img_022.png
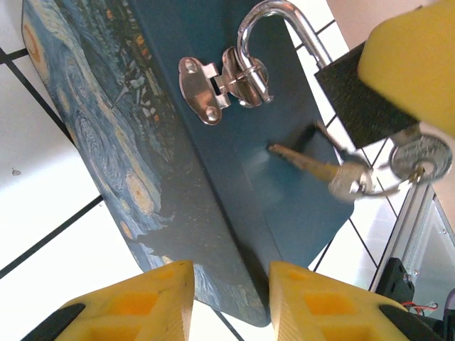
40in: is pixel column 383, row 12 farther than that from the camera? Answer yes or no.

no

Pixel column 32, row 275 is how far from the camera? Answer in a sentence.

The camera is separated from pixel column 32, row 275 by 6.4in.

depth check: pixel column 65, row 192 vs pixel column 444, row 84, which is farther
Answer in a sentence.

Depth comparison of pixel column 65, row 192 and pixel column 444, row 84: the farther is pixel column 65, row 192.

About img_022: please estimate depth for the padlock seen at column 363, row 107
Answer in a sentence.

The padlock seen at column 363, row 107 lies at roughly 3.3in from the camera.

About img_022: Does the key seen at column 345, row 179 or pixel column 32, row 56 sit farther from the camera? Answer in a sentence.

Depth comparison of the key seen at column 345, row 179 and pixel column 32, row 56: the farther is pixel column 32, row 56.

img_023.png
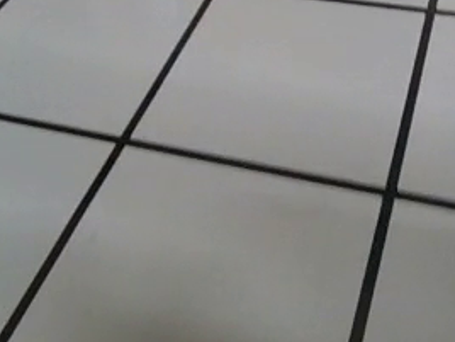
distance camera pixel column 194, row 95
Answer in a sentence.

The depth of pixel column 194, row 95 is 10.4in.

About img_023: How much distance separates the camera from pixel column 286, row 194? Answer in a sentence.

Pixel column 286, row 194 lies at roughly 9.0in from the camera.

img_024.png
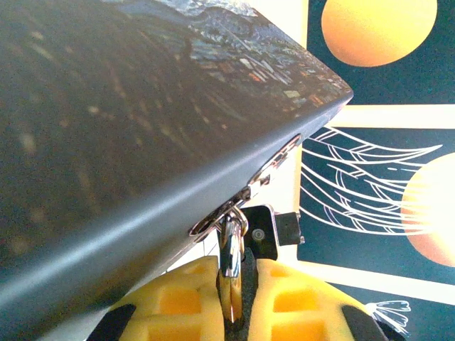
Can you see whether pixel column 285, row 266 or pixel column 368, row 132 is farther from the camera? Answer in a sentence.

Given pixel column 285, row 266 and pixel column 368, row 132, the farther one from the lens is pixel column 368, row 132.

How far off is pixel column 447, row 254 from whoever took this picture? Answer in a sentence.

Seen from the camera, pixel column 447, row 254 lies at a depth of 21.3in.

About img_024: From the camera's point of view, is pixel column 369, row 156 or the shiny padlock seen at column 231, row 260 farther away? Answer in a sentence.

Of the shiny padlock seen at column 231, row 260 and pixel column 369, row 156, the camera is farther from pixel column 369, row 156.

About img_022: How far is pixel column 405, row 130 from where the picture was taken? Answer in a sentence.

Along the camera's viewing axis, pixel column 405, row 130 is 3.2in out.

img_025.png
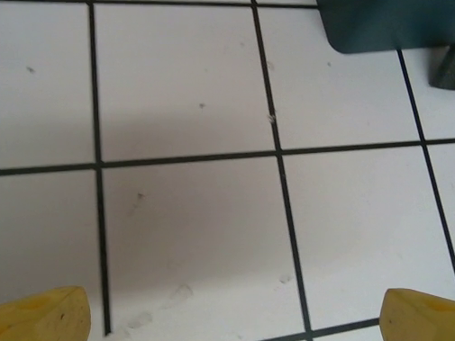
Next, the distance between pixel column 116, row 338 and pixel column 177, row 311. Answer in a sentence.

The direct distance between pixel column 116, row 338 and pixel column 177, row 311 works out to 1.2in.

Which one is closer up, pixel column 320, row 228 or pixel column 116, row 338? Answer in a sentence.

Comparing how far pixel column 320, row 228 and pixel column 116, row 338 are from the camera, the nearer is pixel column 116, row 338.

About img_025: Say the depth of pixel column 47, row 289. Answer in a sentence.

The camera is separated from pixel column 47, row 289 by 6.5in.

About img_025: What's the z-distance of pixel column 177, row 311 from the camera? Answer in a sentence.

The scene depth at pixel column 177, row 311 is 6.9in.

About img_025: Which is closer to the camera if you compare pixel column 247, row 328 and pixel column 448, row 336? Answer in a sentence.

Looking at pixel column 247, row 328 and pixel column 448, row 336, what sits nearer the lens is pixel column 448, row 336.

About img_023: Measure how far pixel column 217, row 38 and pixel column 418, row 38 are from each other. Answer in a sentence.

The segment joining pixel column 217, row 38 and pixel column 418, row 38 has a length of 3.3in.

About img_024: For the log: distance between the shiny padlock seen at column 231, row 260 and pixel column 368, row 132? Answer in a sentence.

From the shiny padlock seen at column 231, row 260 to pixel column 368, row 132 it is 21.5in.

